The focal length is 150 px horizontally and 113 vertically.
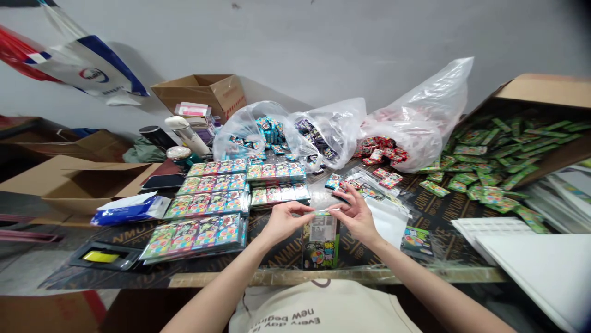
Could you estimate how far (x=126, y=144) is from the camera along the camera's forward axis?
52.62 inches

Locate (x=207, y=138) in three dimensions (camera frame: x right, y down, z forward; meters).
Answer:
(-0.451, -0.177, 0.714)

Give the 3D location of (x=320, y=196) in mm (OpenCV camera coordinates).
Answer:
(79, 152, 535)

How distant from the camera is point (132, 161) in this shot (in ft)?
4.103

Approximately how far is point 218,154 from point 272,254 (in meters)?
0.512

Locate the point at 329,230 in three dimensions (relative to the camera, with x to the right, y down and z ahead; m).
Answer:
(0.072, 0.198, 0.335)

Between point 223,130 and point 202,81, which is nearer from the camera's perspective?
point 223,130

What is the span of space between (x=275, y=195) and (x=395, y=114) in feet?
2.321

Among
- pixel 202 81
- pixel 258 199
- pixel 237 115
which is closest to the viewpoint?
pixel 258 199

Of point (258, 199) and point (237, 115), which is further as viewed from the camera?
point (237, 115)

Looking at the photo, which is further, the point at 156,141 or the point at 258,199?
the point at 156,141

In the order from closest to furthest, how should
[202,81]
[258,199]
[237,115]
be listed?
[258,199]
[237,115]
[202,81]

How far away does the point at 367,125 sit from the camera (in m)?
0.694

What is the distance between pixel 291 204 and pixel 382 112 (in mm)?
764

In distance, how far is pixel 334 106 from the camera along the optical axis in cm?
63.5

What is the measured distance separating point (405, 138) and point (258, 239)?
601 millimetres

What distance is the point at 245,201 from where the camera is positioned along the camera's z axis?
42.4cm

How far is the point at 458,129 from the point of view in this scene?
2.006 feet

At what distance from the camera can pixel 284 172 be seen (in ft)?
1.617

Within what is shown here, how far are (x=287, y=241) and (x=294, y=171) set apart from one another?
0.275m

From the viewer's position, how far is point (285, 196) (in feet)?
1.566

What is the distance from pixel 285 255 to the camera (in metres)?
0.383

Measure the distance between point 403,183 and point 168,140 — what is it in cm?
98.7
